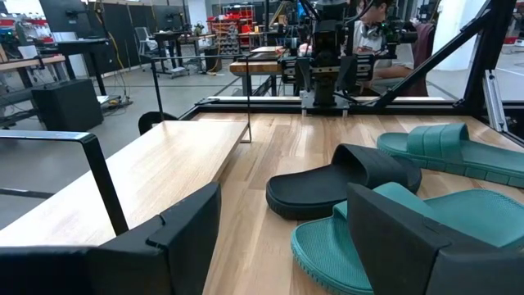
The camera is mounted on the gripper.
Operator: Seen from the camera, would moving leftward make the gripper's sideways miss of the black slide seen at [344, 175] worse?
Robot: yes
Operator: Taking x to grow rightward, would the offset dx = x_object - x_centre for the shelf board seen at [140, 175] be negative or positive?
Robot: negative
